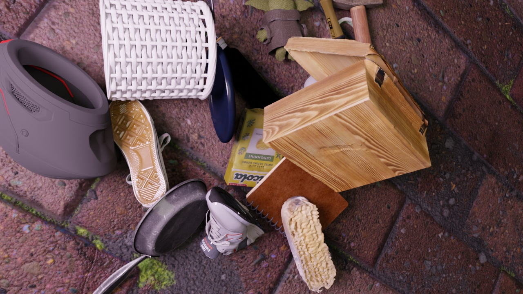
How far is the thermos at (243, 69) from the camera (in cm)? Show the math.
Edge pixels: (217, 37), (273, 102)
True size across the view ≈ 19.6 cm
Apparent size = √((273 − 217)² + (102 − 37)²) = 86 px
Focal length ≈ 370 px
Distance = focal length × true size ÷ apparent size = 370 × 19.6 ÷ 86 = 84.3 cm
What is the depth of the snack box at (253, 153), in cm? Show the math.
Edge pixels: (263, 109), (241, 186)
True size across the view ≈ 18.2 cm
Apparent size = √((263 − 241)² + (186 − 109)²) = 80 px
Distance = focal length × true size ÷ apparent size = 370 × 18.2 ÷ 80 = 84.2 cm
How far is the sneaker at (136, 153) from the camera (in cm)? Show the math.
Edge pixels: (116, 100), (149, 207)
True size across the view ≈ 22.6 cm
Apparent size = √((149 − 116)² + (207 − 100)²) = 112 px
Distance = focal length × true size ÷ apparent size = 370 × 22.6 ÷ 112 = 74.7 cm
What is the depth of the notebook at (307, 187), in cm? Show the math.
Edge pixels: (264, 176), (326, 227)
True size across the view ≈ 19.0 cm
Apparent size = √((326 − 264)² + (227 − 176)²) = 80 px
Distance = focal length × true size ÷ apparent size = 370 × 19.0 ÷ 80 = 87.9 cm
